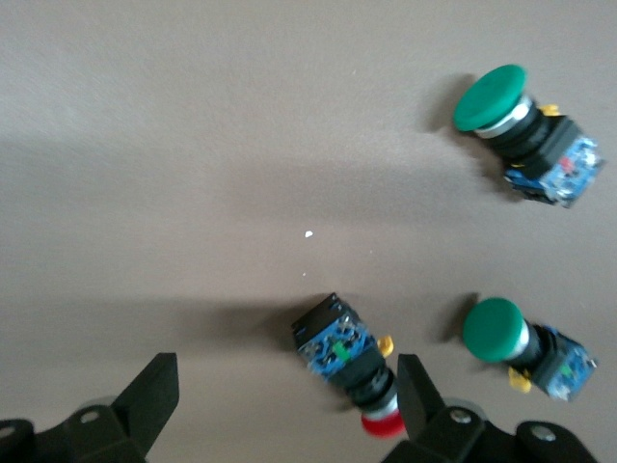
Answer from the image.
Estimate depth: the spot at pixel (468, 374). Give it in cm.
24.8 cm

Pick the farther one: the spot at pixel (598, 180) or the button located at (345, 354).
The spot at pixel (598, 180)

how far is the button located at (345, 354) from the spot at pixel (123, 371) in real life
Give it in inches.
4.8 in

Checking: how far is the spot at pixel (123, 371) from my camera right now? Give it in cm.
20.4 cm

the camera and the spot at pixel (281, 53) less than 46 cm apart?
Yes

